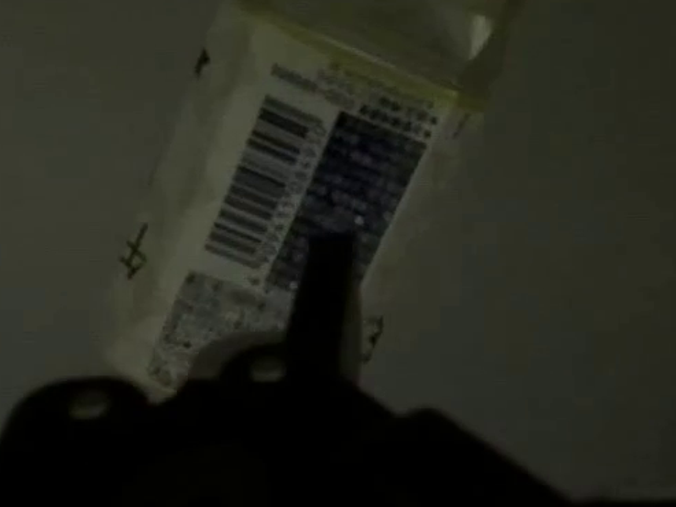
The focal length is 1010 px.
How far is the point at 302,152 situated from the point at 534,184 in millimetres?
225

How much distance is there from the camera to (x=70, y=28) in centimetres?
38.4

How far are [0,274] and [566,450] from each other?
0.251 meters

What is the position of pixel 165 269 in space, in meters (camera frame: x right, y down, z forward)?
(-0.036, 0.003, 0.216)

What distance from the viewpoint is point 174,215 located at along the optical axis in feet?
0.699

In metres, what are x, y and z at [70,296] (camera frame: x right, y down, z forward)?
(-0.106, 0.017, 0.422)

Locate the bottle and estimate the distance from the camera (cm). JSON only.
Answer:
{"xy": [385, 44], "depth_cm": 20.9}

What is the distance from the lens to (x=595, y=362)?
43.7 cm

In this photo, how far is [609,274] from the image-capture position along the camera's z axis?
0.424 m

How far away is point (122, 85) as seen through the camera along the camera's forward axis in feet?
1.281

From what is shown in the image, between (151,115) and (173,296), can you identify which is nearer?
(173,296)

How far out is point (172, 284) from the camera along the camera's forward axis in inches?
8.50

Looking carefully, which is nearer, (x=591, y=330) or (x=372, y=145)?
(x=372, y=145)

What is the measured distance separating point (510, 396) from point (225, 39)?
281 millimetres

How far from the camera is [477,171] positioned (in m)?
0.409

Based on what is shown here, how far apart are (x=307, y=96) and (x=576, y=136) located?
229 mm

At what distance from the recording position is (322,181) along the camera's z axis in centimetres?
20.6
